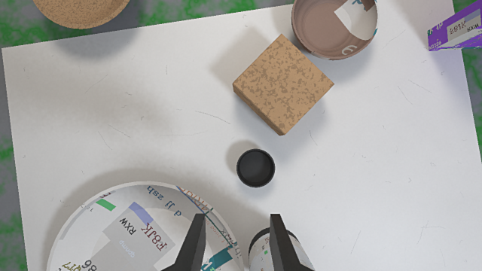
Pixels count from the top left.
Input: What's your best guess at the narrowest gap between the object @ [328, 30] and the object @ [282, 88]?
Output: 1.1 cm
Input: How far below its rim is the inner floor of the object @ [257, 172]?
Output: 1.2 cm
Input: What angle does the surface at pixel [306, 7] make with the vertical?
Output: 59°
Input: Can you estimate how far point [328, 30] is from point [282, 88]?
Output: 9.1 cm
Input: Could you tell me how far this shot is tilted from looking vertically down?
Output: 2°
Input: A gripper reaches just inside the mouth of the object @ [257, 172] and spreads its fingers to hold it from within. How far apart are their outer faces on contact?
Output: 3.5 cm
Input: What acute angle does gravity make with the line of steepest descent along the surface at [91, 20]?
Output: 48°
